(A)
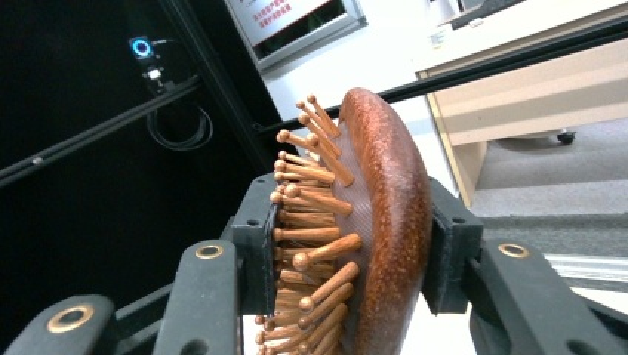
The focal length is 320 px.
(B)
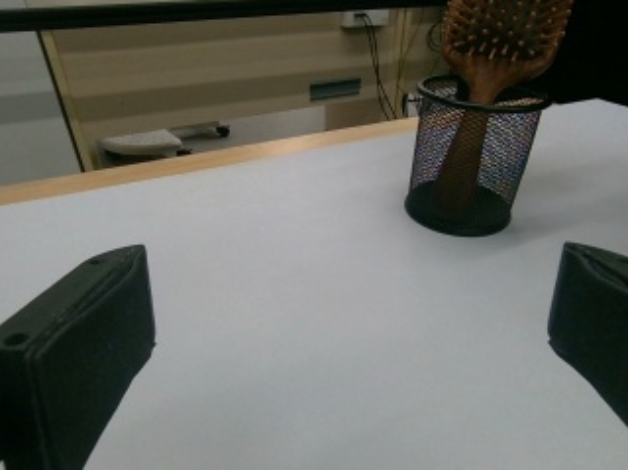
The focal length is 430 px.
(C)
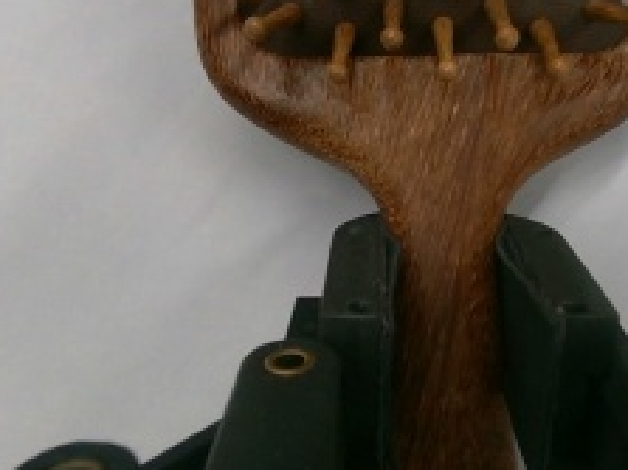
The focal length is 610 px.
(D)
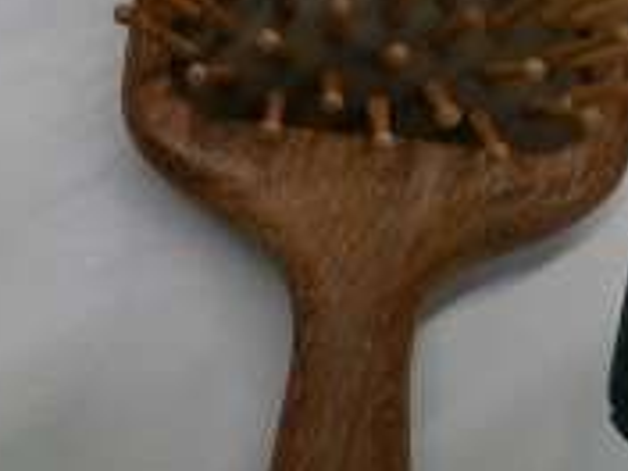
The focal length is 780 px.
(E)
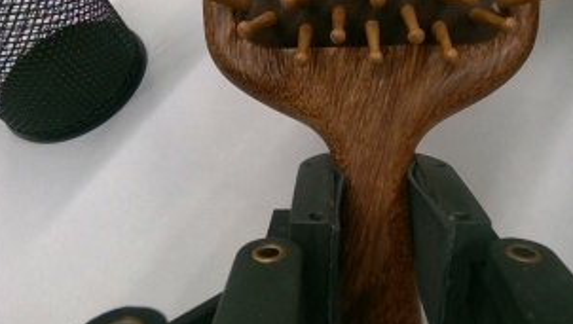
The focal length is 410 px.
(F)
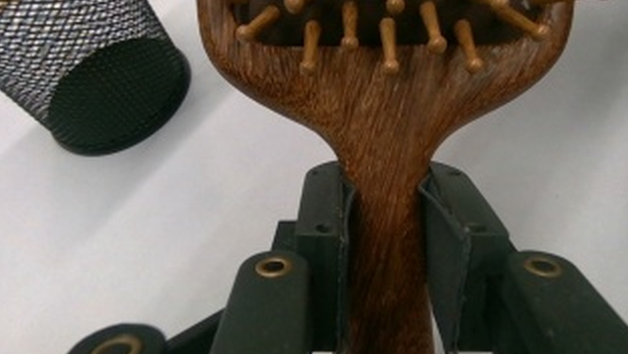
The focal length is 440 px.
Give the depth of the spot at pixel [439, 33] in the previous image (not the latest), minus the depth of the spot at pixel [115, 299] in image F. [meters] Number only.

-0.10

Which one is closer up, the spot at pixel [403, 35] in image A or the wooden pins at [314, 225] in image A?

wooden pins at [314, 225] in image A

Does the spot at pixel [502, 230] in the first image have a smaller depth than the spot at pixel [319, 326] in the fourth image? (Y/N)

N

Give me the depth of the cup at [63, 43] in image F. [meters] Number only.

0.18

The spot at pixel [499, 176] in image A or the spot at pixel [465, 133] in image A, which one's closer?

spot at pixel [465, 133] in image A

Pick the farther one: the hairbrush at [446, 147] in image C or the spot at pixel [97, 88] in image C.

spot at pixel [97, 88] in image C

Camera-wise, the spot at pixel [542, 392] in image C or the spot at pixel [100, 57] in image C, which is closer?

spot at pixel [542, 392] in image C

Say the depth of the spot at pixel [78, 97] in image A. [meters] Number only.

1.11

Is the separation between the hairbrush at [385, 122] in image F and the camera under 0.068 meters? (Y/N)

N

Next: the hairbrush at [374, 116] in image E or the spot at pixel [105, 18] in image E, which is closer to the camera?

hairbrush at [374, 116] in image E

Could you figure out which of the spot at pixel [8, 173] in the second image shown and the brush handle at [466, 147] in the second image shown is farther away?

spot at pixel [8, 173] in the second image shown

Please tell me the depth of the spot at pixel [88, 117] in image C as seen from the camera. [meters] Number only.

0.13

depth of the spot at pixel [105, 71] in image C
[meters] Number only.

0.14

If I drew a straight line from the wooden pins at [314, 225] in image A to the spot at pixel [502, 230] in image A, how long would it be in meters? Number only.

1.43

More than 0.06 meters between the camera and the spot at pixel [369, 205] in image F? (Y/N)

Y

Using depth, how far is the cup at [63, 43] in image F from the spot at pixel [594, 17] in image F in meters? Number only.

0.24

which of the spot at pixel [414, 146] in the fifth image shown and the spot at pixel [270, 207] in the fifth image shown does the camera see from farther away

spot at pixel [270, 207] in the fifth image shown

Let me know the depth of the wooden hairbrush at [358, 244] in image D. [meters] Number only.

0.12

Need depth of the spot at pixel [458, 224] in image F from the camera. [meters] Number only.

0.07

